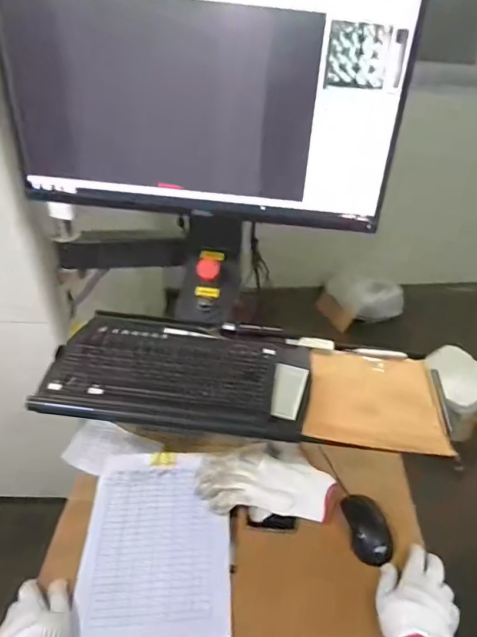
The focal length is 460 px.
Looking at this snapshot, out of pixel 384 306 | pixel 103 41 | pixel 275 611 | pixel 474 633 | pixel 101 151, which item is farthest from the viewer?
pixel 384 306

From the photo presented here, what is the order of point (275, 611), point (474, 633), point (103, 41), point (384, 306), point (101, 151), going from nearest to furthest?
point (275, 611), point (103, 41), point (101, 151), point (474, 633), point (384, 306)

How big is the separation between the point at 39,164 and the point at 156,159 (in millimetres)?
176

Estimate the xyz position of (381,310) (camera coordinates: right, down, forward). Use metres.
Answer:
(0.642, -0.035, 2.015)

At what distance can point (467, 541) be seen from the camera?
1525 millimetres

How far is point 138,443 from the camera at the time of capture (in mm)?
826

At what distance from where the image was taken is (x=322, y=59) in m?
0.617

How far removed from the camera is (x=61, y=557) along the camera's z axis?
2.161ft

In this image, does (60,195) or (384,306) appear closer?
(60,195)

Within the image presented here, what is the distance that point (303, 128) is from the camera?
66.4 centimetres

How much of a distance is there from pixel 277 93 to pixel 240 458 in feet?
1.804

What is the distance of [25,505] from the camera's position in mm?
1311

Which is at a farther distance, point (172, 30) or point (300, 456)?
point (300, 456)

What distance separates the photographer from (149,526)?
700 mm

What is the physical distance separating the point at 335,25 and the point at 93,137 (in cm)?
36.9

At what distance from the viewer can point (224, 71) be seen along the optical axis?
0.655m

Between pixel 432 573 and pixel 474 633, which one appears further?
pixel 474 633

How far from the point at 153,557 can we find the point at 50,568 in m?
0.142

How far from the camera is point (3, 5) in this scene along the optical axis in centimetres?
63.4

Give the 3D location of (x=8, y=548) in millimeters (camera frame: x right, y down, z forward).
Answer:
(-636, 641, 1281)

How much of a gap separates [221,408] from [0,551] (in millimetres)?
1043

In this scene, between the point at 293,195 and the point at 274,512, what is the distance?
0.488 m

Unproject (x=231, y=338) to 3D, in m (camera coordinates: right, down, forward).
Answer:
(-0.011, 0.034, 0.747)
